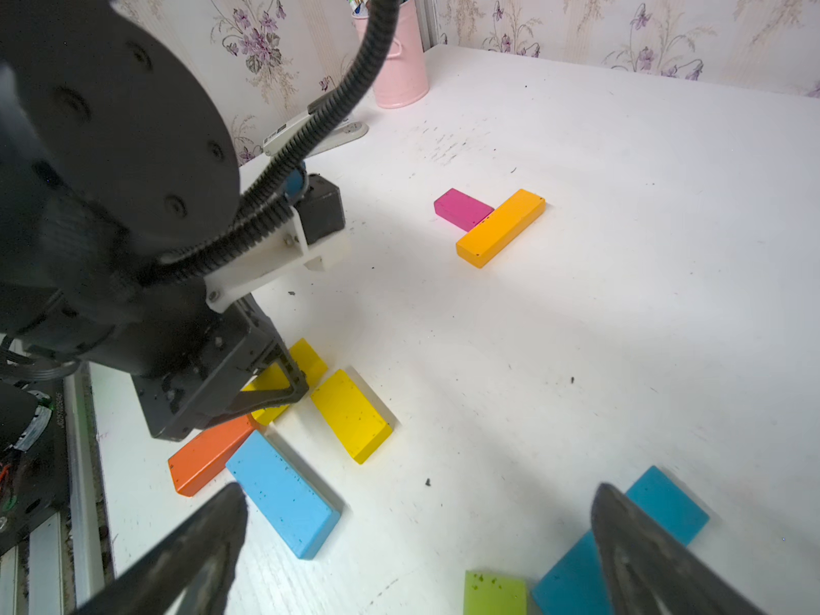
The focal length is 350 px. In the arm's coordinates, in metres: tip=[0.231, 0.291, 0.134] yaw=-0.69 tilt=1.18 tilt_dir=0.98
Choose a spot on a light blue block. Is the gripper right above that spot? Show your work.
Light blue block: pixel (293, 507)
Where the gripper would land: (463, 561)
Gap right in the picture: about -0.101 m
Gap up in the picture: about 0.025 m
Picture right, in the arm's axes = (cos(yaw), sin(yaw)) = (cos(-0.69), sin(-0.69)) = (0.771, -0.637)
Picture up, in the arm's axes = (-sin(yaw), cos(yaw)) = (0.637, 0.771)
Move = gap right * picture right + gap up * picture up = -0.101 * (0.771, -0.637) + 0.025 * (0.637, 0.771) = (-0.062, 0.084) m
New position = tip + move = (0.231, 0.291) + (-0.062, 0.084) = (0.169, 0.375) m
Distance to move = sqrt((-0.062)^2 + 0.084^2) = 0.104 m
Lined up (within 0.02 m)? 0.104 >= 0.02, so no
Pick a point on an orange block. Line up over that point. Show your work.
Orange block: pixel (198, 462)
Where the gripper would land: (463, 561)
Gap right in the picture: about -0.182 m
Gap up in the picture: about 0.054 m
Picture right, in the arm's axes = (cos(yaw), sin(yaw)) = (cos(-0.69), sin(-0.69)) = (0.771, -0.637)
Picture up, in the arm's axes = (-sin(yaw), cos(yaw)) = (0.637, 0.771)
Move = gap right * picture right + gap up * picture up = -0.182 * (0.771, -0.637) + 0.054 * (0.637, 0.771) = (-0.106, 0.158) m
New position = tip + move = (0.231, 0.291) + (-0.106, 0.158) = (0.125, 0.449) m
Distance to move = sqrt((-0.106)^2 + 0.158^2) = 0.190 m
Lined up before the move (within 0.02 m)? 0.190 >= 0.02, so no
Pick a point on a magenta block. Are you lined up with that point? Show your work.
Magenta block: pixel (457, 208)
Where the gripper would land: (463, 561)
Gap right in the picture: about 0.020 m
Gap up in the picture: about 0.272 m
Picture right, in the arm's axes = (cos(yaw), sin(yaw)) = (cos(-0.69), sin(-0.69)) = (0.771, -0.637)
Picture up, in the arm's axes = (-sin(yaw), cos(yaw)) = (0.637, 0.771)
Move = gap right * picture right + gap up * picture up = 0.020 * (0.771, -0.637) + 0.272 * (0.637, 0.771) = (0.189, 0.197) m
New position = tip + move = (0.231, 0.291) + (0.189, 0.197) = (0.420, 0.488) m
Distance to move = sqrt(0.189^2 + 0.197^2) = 0.273 m
Lined up (within 0.02 m)? 0.273 >= 0.02, so no
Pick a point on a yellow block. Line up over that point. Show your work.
Yellow block: pixel (523, 208)
Where the gripper would land: (463, 561)
Gap right in the picture: about 0.079 m
Gap up in the picture: about 0.255 m
Picture right, in the arm's axes = (cos(yaw), sin(yaw)) = (cos(-0.69), sin(-0.69)) = (0.771, -0.637)
Picture up, in the arm's axes = (-sin(yaw), cos(yaw)) = (0.637, 0.771)
Move = gap right * picture right + gap up * picture up = 0.079 * (0.771, -0.637) + 0.255 * (0.637, 0.771) = (0.223, 0.146) m
New position = tip + move = (0.231, 0.291) + (0.223, 0.146) = (0.454, 0.437) m
Distance to move = sqrt(0.223^2 + 0.146^2) = 0.267 m
Lined up before the move (within 0.02 m)? 0.267 >= 0.02, so no
